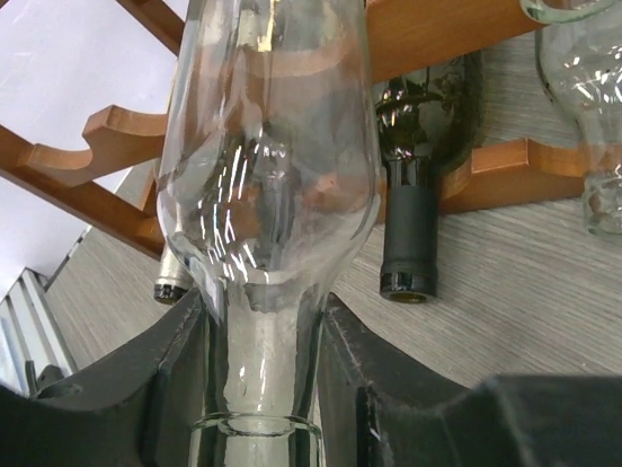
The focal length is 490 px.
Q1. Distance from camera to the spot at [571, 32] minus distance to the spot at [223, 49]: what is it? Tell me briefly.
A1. The spot at [571, 32] is farther from the camera than the spot at [223, 49] by 4.0 inches.

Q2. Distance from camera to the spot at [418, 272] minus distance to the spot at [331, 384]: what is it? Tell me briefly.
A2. The spot at [418, 272] is farther from the camera than the spot at [331, 384] by 5.7 inches.

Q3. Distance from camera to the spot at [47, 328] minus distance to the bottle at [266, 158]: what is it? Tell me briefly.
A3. The spot at [47, 328] is farther from the camera than the bottle at [266, 158] by 15.5 inches.

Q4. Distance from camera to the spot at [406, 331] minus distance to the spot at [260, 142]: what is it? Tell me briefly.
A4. The spot at [406, 331] is farther from the camera than the spot at [260, 142] by 6.2 inches.

